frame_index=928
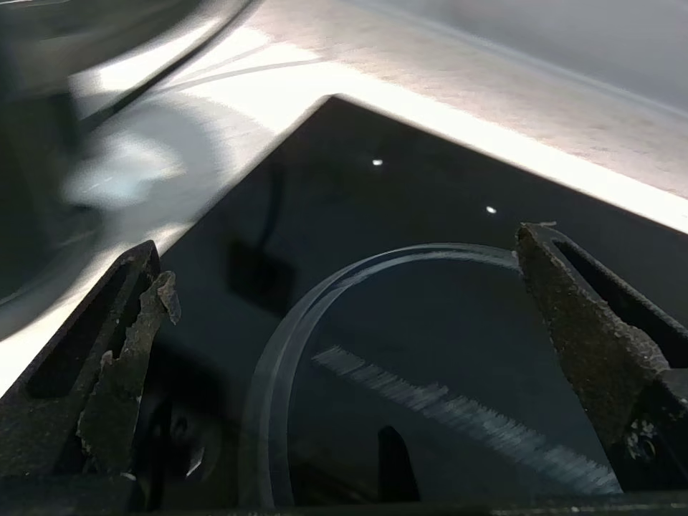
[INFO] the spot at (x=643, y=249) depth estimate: 24.9 cm
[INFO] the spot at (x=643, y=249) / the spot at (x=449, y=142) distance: 12.0 cm
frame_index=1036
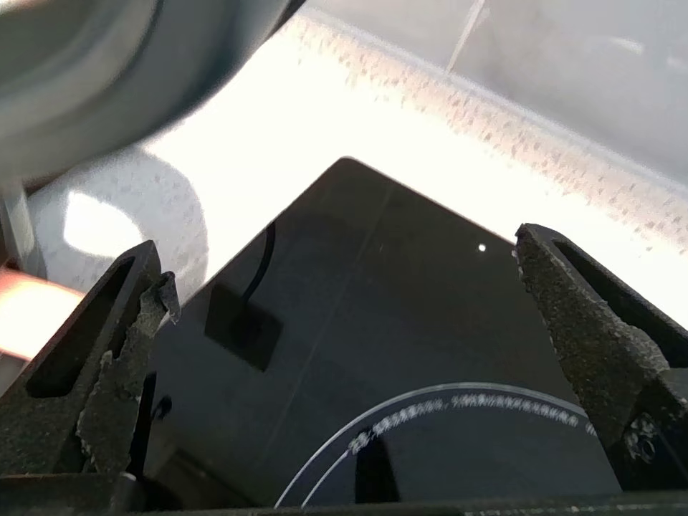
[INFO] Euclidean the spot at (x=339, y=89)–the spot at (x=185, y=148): 11.5 cm
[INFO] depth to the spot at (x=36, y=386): 7.0 cm
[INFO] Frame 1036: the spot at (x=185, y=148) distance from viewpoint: 22.8 cm
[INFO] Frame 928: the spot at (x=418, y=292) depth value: 20.7 cm
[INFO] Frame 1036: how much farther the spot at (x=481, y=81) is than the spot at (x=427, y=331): 11.5 cm
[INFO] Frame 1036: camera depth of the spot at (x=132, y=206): 19.4 cm
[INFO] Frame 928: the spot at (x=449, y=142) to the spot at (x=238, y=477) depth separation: 15.0 cm
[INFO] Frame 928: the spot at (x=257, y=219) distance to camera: 21.9 cm
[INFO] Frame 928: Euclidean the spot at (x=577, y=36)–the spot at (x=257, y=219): 25.9 cm
